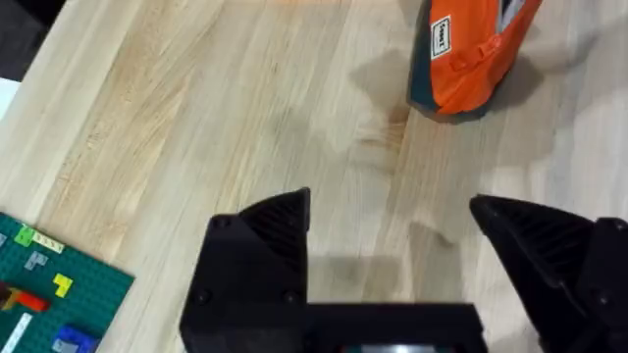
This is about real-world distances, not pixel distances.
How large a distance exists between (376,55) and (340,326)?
332mm

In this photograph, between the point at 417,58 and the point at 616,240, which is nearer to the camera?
the point at 616,240

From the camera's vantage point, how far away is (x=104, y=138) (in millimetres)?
364

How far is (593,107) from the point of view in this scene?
1.159 ft

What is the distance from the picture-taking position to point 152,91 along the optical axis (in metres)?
0.376

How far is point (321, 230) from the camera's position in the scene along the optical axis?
332 mm

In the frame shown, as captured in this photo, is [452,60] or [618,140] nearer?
[452,60]

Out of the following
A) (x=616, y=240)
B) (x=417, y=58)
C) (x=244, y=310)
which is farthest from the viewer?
(x=417, y=58)

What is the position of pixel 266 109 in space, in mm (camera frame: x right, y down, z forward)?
(-46, -72, 366)

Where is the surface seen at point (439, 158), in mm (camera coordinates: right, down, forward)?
(124, -21, 346)

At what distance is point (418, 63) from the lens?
0.358 metres

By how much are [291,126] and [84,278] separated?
0.782ft

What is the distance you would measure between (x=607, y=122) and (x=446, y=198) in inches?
7.04

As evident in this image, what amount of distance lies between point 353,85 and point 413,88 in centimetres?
6.0

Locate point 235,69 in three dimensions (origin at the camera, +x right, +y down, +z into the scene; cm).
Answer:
(-8.0, -11.8, 37.9)

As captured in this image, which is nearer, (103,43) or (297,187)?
(297,187)

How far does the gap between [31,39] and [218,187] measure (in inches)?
64.00

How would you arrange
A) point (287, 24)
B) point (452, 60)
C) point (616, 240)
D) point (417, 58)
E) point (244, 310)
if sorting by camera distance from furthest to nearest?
point (287, 24) → point (417, 58) → point (452, 60) → point (616, 240) → point (244, 310)

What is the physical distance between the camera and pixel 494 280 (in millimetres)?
315

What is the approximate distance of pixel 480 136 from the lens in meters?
0.350

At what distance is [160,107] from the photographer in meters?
0.371

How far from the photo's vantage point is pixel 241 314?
0.110m

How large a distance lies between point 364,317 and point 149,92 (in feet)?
1.169
